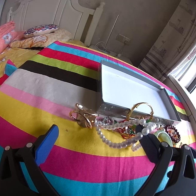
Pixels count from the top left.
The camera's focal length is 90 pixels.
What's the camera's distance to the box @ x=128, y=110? 15.8 cm
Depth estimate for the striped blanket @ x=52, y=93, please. 16.3 cm
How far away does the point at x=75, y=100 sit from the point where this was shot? 17.3 cm
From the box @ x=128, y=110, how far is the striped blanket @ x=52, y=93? 14.3 cm
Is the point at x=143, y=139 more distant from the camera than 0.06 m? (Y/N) Y
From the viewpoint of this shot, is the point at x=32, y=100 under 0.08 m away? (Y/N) N
